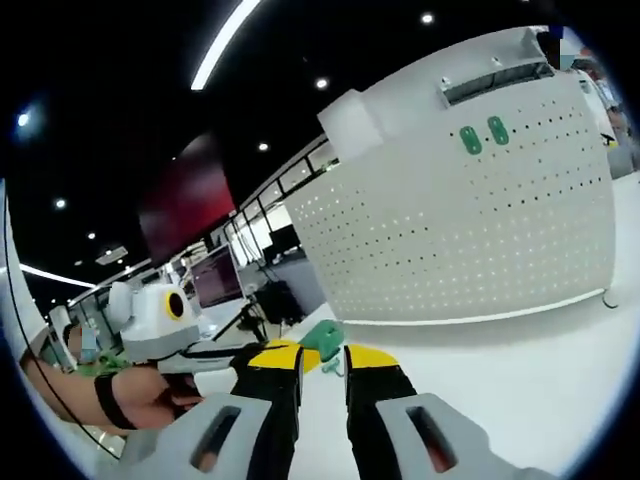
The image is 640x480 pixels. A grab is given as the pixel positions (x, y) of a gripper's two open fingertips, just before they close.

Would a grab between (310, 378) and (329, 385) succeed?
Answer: No

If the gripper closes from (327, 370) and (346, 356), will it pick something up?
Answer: No

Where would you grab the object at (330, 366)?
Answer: [[315, 376], [348, 357]]

